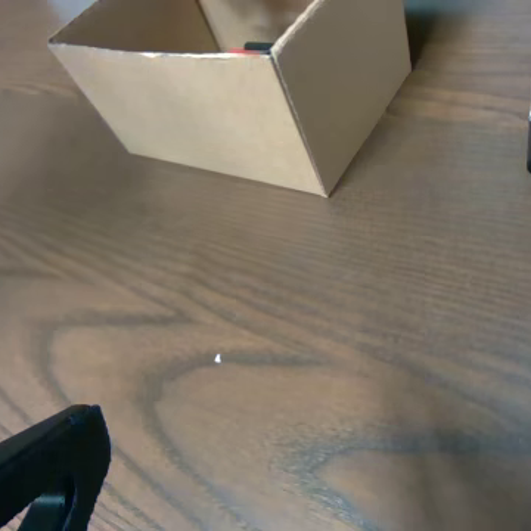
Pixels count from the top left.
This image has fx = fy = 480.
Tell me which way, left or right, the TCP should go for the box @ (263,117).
left
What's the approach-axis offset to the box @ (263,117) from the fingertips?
roughly 19.7 centimetres
